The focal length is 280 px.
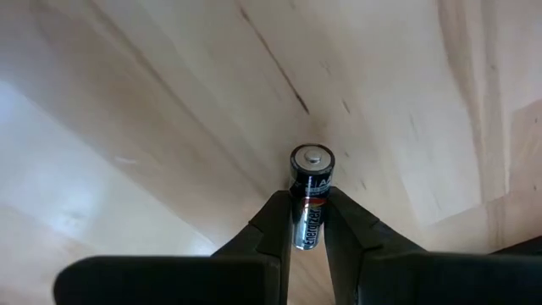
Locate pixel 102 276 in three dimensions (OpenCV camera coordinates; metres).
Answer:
(-0.022, 0.016, 0.034)

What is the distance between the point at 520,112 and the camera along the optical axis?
0.319 ft

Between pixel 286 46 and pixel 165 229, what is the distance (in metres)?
0.088

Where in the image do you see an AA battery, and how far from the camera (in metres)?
(309, 194), 0.089 metres

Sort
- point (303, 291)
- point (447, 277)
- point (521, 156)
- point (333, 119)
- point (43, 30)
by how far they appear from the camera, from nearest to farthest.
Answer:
1. point (447, 277)
2. point (43, 30)
3. point (333, 119)
4. point (521, 156)
5. point (303, 291)

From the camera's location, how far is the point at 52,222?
0.105 m

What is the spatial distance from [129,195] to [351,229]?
0.080 meters

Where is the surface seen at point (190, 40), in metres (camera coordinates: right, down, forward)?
(-0.022, -0.029, 0.070)

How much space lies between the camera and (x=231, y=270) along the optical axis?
34 mm

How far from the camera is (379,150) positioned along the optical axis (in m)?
0.101

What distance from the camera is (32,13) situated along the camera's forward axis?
6.2 cm

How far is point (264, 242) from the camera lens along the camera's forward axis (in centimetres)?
6.4

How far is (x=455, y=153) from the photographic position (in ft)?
0.349

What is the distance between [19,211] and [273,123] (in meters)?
0.099

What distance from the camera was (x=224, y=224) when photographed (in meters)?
0.117

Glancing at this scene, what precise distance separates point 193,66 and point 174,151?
1.19 inches

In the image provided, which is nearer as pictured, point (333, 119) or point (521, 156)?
point (333, 119)

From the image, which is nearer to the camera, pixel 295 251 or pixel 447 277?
pixel 447 277
